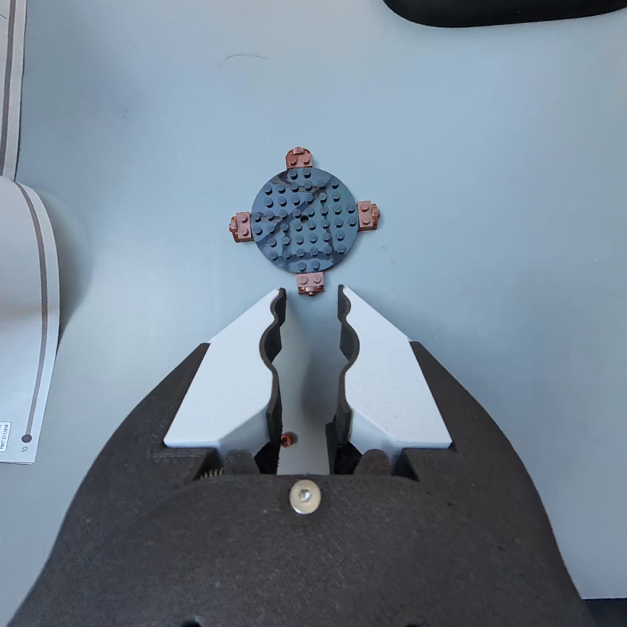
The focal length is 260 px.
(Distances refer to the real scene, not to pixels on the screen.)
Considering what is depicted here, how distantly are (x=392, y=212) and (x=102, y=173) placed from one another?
7.18 inches

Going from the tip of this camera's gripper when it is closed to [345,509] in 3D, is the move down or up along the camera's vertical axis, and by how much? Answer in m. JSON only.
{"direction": "down", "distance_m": 0.050}

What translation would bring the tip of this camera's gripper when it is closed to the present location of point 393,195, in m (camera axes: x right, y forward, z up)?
(0.050, 0.010, 0.059)

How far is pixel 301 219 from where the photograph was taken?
16.0cm

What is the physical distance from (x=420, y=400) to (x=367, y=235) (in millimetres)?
115

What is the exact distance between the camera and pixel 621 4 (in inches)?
6.47

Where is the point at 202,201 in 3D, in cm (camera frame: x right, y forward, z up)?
(-6.9, 16.3, 7.0)

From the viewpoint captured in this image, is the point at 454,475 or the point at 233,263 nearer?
the point at 454,475

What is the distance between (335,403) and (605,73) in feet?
0.88

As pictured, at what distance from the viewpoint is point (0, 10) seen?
161 millimetres

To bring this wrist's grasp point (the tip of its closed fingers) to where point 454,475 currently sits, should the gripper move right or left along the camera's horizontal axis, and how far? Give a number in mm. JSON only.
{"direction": "right", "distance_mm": 31}

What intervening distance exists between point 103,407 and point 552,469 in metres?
0.27

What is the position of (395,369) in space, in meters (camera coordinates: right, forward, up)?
(0.026, 0.083, -0.018)

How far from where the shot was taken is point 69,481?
0.15m

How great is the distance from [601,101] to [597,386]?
0.18 metres

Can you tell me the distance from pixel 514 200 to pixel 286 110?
153 millimetres

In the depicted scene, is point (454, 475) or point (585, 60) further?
point (585, 60)

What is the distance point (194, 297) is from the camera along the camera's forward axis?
16.0 cm

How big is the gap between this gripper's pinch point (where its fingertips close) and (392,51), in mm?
162

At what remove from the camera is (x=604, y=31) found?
167 mm

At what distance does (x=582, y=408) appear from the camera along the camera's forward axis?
6.07 inches

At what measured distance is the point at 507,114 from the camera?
165 millimetres

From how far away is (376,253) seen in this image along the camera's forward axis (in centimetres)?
16.1

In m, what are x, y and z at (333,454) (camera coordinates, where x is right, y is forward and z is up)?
(0.012, 0.154, -0.082)
